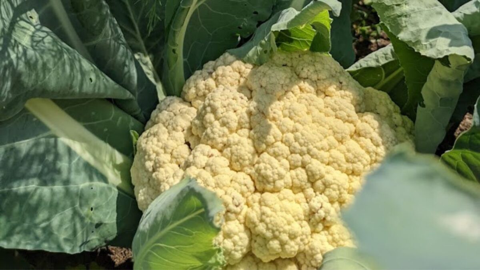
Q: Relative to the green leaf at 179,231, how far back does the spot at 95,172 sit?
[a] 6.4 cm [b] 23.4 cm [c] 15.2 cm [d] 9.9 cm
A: d
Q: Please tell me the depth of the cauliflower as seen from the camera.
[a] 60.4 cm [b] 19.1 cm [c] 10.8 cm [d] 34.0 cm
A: a
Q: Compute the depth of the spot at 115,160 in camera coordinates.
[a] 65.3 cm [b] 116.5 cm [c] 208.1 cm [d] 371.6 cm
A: a
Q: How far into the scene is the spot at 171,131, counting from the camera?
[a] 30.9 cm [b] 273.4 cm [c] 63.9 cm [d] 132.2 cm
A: c
